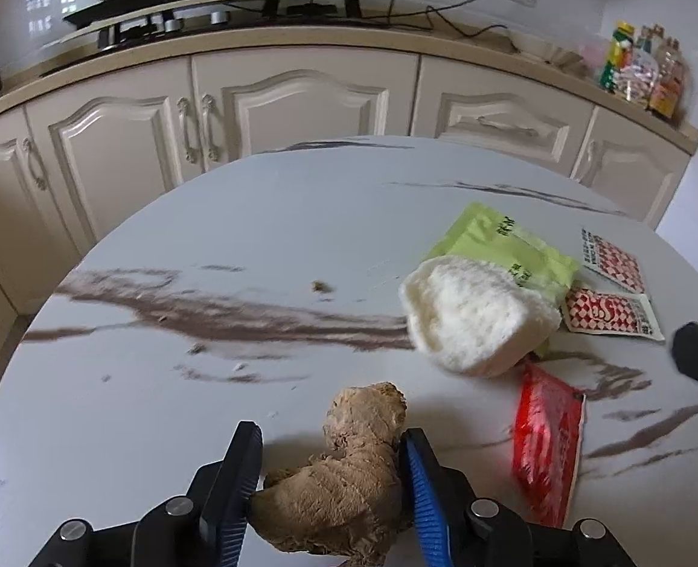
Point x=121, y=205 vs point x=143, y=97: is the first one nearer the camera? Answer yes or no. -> No
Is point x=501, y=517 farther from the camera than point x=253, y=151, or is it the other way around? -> Point x=253, y=151
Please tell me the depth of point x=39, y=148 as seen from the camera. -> About 21.5 in
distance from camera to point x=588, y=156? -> About 26.0 in
